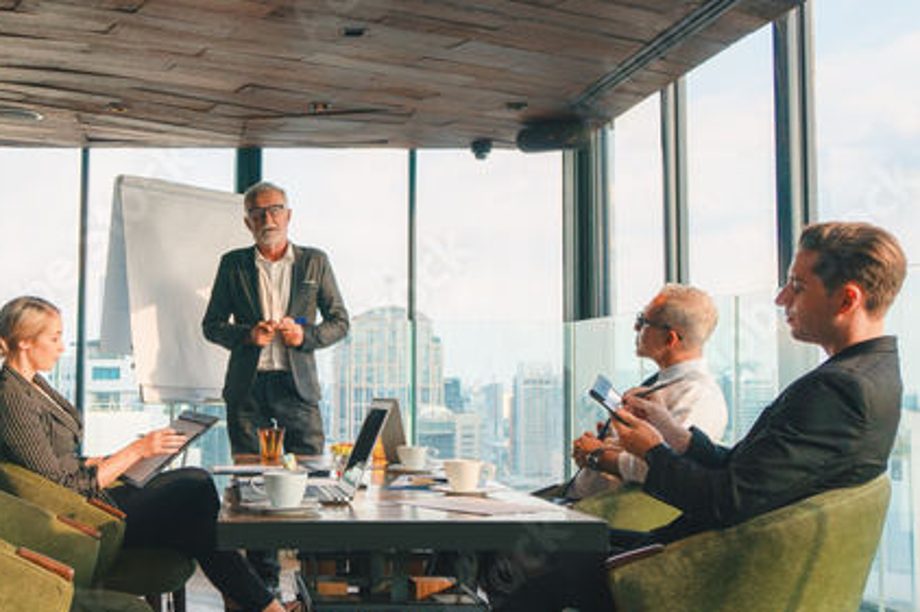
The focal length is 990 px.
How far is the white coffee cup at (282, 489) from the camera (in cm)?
185.9
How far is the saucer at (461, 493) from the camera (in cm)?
231.9
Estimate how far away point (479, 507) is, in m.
2.007
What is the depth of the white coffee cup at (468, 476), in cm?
227.0
